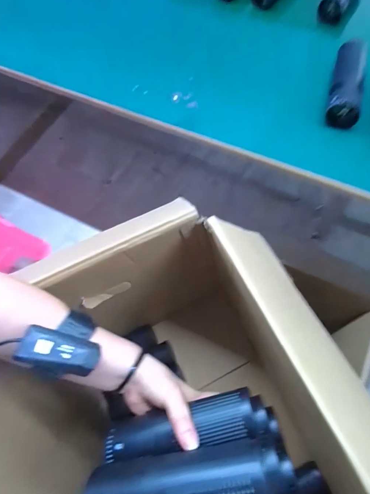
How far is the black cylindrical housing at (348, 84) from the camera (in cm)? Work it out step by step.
Edge pixels: (353, 39), (341, 130)
Real size: about 16.2 cm
Size in pixels = sqrt((353 - 341)^2 + (130 - 39)^2) = 92 px
Focal length: about 290 px
Distance = focal length * real size / size in pixels = 290 * 16.2 / 92 = 51.1 cm
